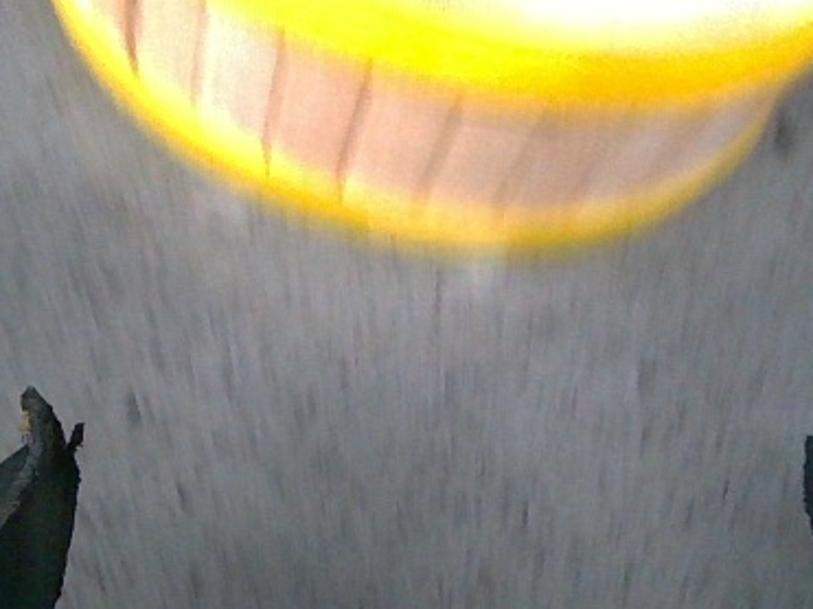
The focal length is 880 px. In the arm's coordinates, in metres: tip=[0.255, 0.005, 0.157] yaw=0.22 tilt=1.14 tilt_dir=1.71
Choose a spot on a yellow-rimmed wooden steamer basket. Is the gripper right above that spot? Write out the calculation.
Yellow-rimmed wooden steamer basket: pixel (386, 90)
Going straight down, the gripper lands at: (331, 606)
Gap right in the picture ≈ -0.001 m
Gap up in the picture ≈ 0.078 m
Picture right, in the arm's axes = (cos(yaw), sin(yaw)) = (cos(0.22), sin(0.22)) = (0.976, 0.218)
Picture up, in the arm's axes = (-sin(yaw), cos(yaw)) = (-0.218, 0.976)
Move = gap right * picture right + gap up * picture up = -0.001 * (0.976, 0.218) + 0.078 * (-0.218, 0.976) = (-0.018, 0.076) m
Target = tip + move = (0.255, 0.005) + (-0.018, 0.076) = (0.237, 0.081) m
Distance to move = sqrt((-0.018)^2 + 0.076^2) = 0.078 m
Lined up (within 0.02 m)? 0.078 >= 0.02, so no
